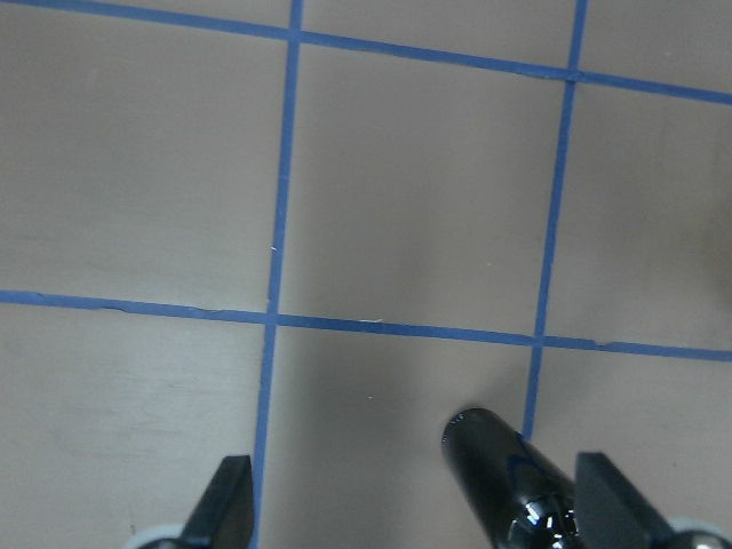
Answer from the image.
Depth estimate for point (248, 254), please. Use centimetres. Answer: approx. 45.2 centimeters
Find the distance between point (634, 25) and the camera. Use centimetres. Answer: approx. 47.3 centimeters
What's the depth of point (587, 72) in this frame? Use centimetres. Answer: approx. 47.1 centimeters
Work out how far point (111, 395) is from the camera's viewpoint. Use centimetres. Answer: approx. 44.9 centimeters
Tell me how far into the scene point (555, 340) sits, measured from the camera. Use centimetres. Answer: approx. 48.7 centimeters
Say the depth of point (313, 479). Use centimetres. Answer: approx. 47.3 centimeters
